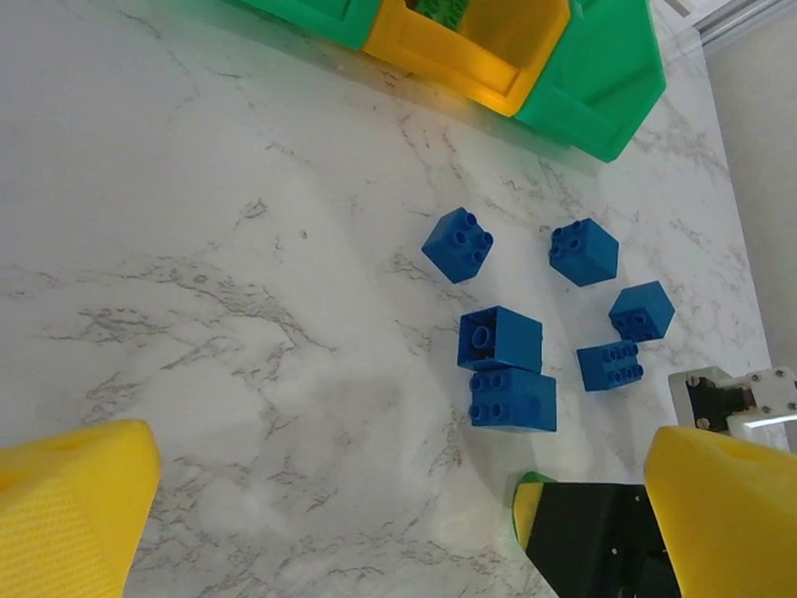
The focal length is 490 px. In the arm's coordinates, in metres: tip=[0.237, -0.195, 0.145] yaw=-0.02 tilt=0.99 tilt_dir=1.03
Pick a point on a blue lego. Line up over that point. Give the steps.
Blue lego: pixel (457, 246)
Going straight down, the gripper lands at: (203, 443)
Error right in the picture: about 0.121 m
Error up in the picture: about 0.109 m
Picture right, in the arm's axes = (cos(yaw), sin(yaw)) = (cos(-0.02), sin(-0.02)) = (1.000, -0.020)
Picture up, in the arm's axes = (-sin(yaw), cos(yaw)) = (0.020, 1.000)
Move = error right * picture right + error up * picture up = 0.121 * (1.000, -0.020) + 0.109 * (0.020, 1.000) = (0.123, 0.107) m
New position = tip + move = (0.237, -0.195) + (0.123, 0.107) = (0.360, -0.088) m
Distance to move = sqrt(0.123^2 + 0.107^2) = 0.163 m
Lined up already (within 0.02 m)? 0.163 >= 0.02, so no
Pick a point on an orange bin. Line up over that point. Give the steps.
Orange bin: pixel (491, 61)
Going straight down, the gripper lands at: (203, 443)
Error right in the picture: about 0.130 m
Error up in the picture: about 0.227 m
Picture right, in the arm's axes = (cos(yaw), sin(yaw)) = (cos(-0.02), sin(-0.02)) = (1.000, -0.020)
Picture up, in the arm's axes = (-sin(yaw), cos(yaw)) = (0.020, 1.000)
Move = error right * picture right + error up * picture up = 0.130 * (1.000, -0.020) + 0.227 * (0.020, 1.000) = (0.135, 0.224) m
New position = tip + move = (0.237, -0.195) + (0.135, 0.224) = (0.372, 0.029) m
Distance to move = sqrt(0.135^2 + 0.224^2) = 0.262 m
Lined up already (within 0.02 m)? 0.262 >= 0.02, so no
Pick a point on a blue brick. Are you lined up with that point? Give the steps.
Blue brick: pixel (585, 252)
Going straight down, the gripper lands at: (203, 443)
Error right in the picture: about 0.233 m
Error up in the picture: about 0.130 m
Picture right, in the arm's axes = (cos(yaw), sin(yaw)) = (cos(-0.02), sin(-0.02)) = (1.000, -0.020)
Picture up, in the arm's axes = (-sin(yaw), cos(yaw)) = (0.020, 1.000)
Move = error right * picture right + error up * picture up = 0.233 * (1.000, -0.020) + 0.130 * (0.020, 1.000) = (0.236, 0.125) m
New position = tip + move = (0.237, -0.195) + (0.236, 0.125) = (0.473, -0.070) m
Distance to move = sqrt(0.236^2 + 0.125^2) = 0.267 m
Lined up (within 0.02 m)? 0.267 >= 0.02, so no
